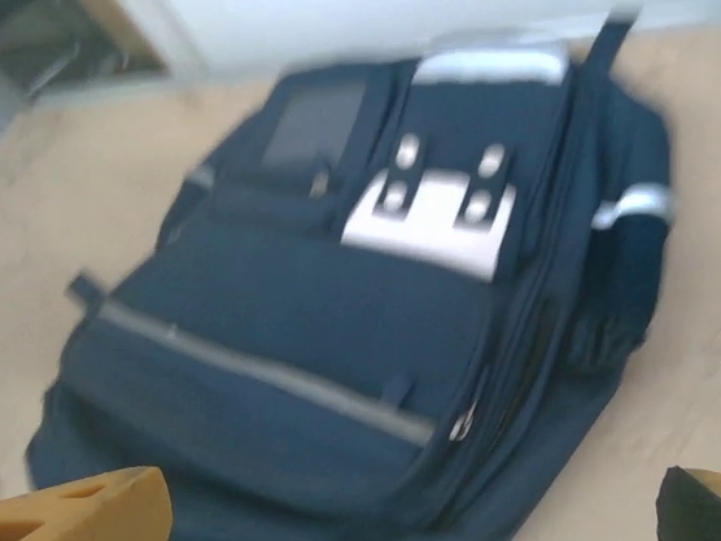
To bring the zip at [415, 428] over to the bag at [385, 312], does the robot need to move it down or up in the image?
up
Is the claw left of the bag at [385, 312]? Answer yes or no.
no
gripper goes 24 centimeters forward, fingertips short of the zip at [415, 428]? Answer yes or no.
no
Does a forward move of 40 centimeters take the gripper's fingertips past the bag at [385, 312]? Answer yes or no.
yes
